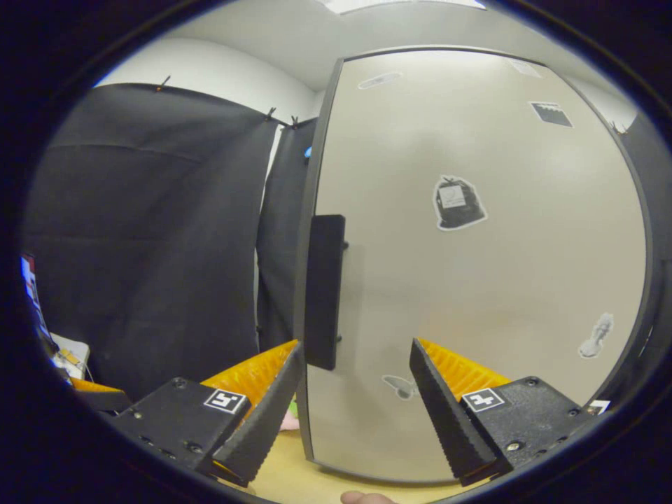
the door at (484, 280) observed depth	0.147 m
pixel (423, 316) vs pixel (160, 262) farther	pixel (160, 262)
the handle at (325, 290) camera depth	0.186 m
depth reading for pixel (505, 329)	0.132 m
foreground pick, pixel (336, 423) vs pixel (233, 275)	pixel (336, 423)
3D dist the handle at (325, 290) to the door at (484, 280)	0.130 m
